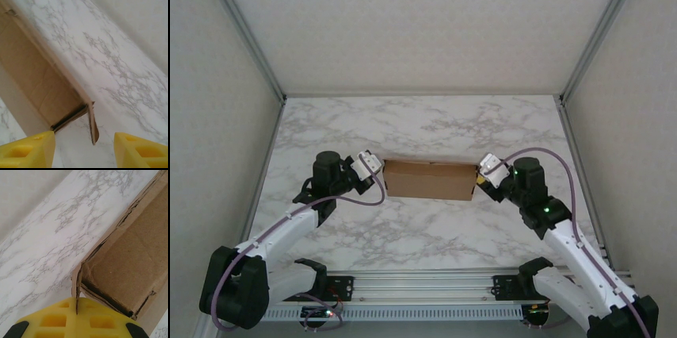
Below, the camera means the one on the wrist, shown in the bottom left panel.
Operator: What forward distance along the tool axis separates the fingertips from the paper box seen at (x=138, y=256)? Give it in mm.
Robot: 16 mm.
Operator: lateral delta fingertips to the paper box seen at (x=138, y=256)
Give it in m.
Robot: Right 0.038 m.
